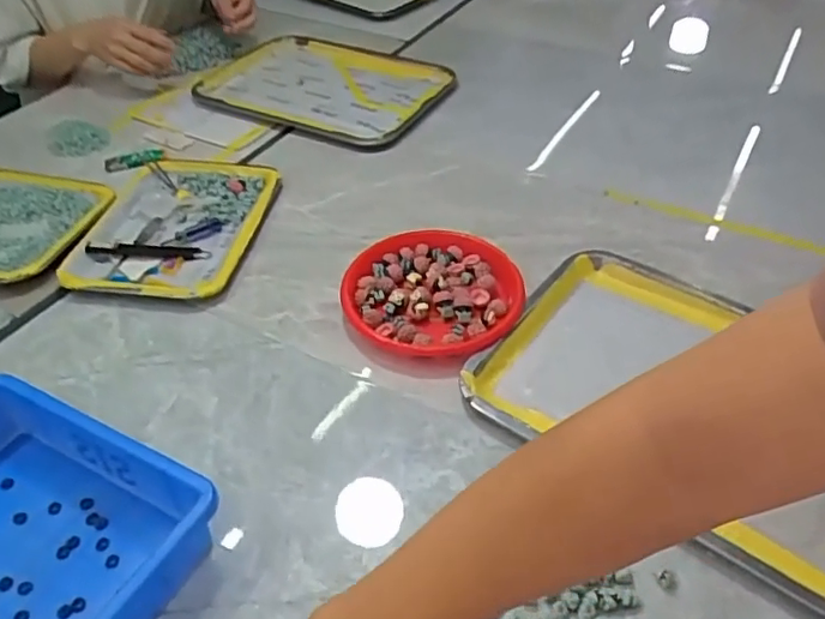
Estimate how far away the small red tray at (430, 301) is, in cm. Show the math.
Opposite edges: (339, 293), (526, 293)
Real span ≈ 18.7 cm
Span in pixels = 526 − 339 = 187 px
Focal length ≈ 670 px
Depth = focal length × real span / span in pixels = 670 × 18.7 / 187 = 67.0 cm
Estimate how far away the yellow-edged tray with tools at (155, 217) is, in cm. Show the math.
Opposite edges: (58, 283), (279, 174)
Real span ≈ 28.1 cm
Span in pixels = √((279 − 58)² + (283 − 174)²) = 246 px
Depth = focal length × real span / span in pixels = 670 × 28.1 / 246 = 76.5 cm
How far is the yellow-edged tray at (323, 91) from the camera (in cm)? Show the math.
Opposite edges: (191, 92), (456, 79)
Real span ≈ 39.4 cm
Span in pixels = √((456 − 191)² + (92 − 79)²) = 265 px
Depth = focal length × real span / span in pixels = 670 × 39.4 / 265 = 99.6 cm
